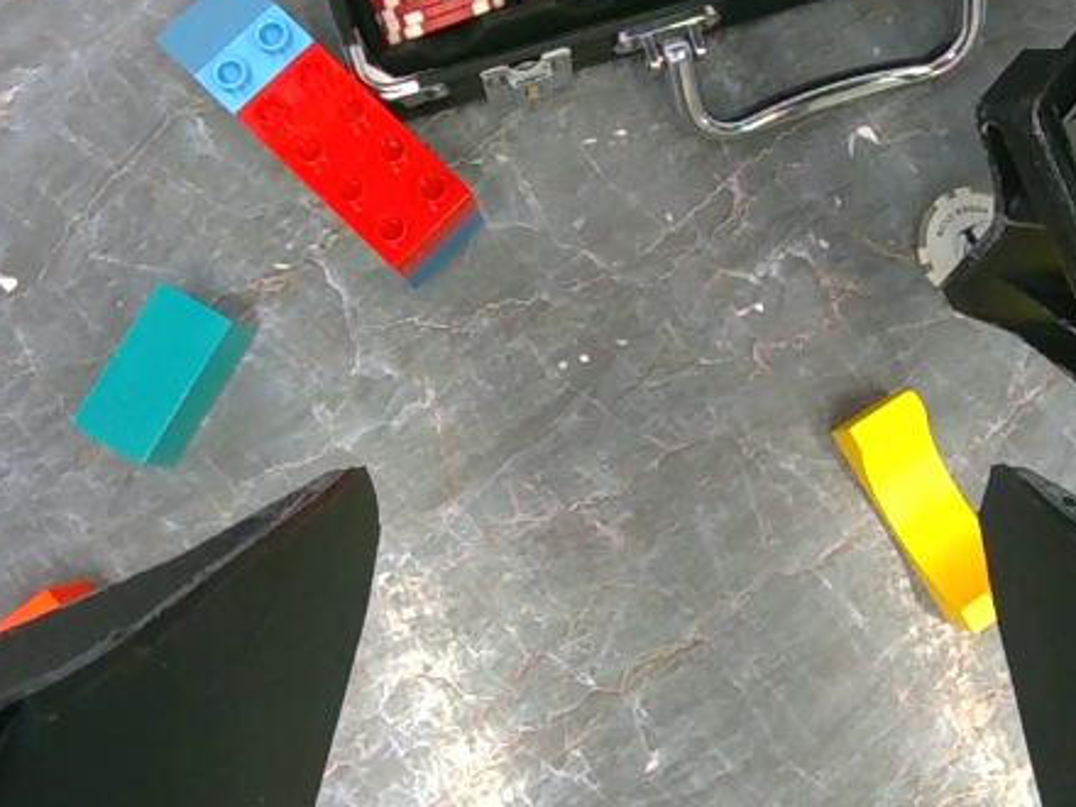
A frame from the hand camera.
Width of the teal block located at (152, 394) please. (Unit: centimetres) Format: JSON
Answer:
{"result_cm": 3.1}
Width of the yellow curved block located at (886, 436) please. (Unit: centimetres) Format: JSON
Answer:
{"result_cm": 2.7}
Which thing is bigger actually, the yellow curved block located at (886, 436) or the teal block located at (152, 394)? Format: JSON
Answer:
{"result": "yellow curved block"}
